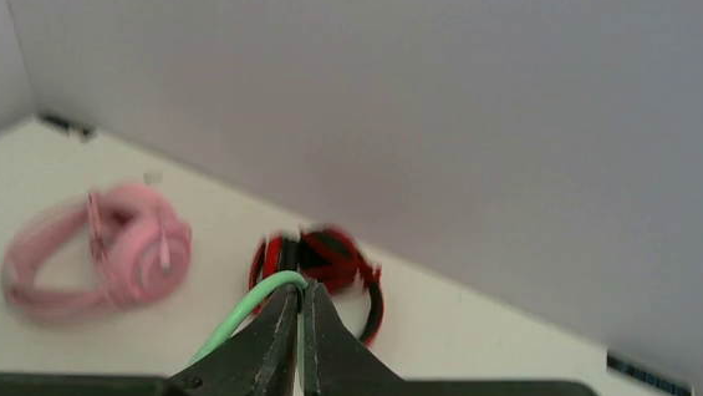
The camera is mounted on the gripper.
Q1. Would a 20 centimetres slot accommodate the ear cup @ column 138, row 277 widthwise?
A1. Yes.

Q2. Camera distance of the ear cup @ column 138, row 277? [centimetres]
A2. 55.4 centimetres.

